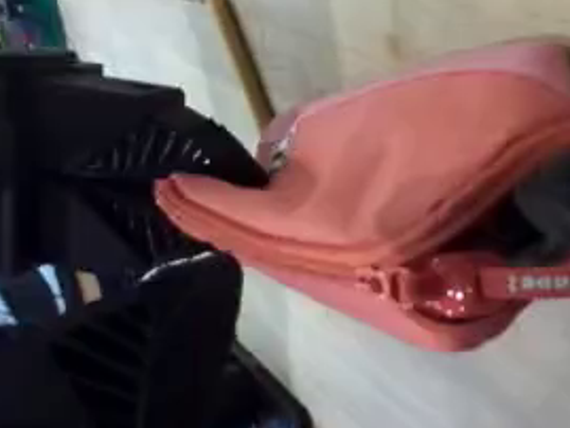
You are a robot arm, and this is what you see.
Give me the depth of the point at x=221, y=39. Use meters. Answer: 0.485
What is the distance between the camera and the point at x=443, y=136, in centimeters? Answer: 22.6
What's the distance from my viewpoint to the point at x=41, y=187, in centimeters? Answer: 37.4
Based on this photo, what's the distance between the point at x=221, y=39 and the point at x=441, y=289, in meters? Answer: 0.315
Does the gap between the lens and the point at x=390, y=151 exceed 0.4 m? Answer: No
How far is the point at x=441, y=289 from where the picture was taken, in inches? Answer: 8.2
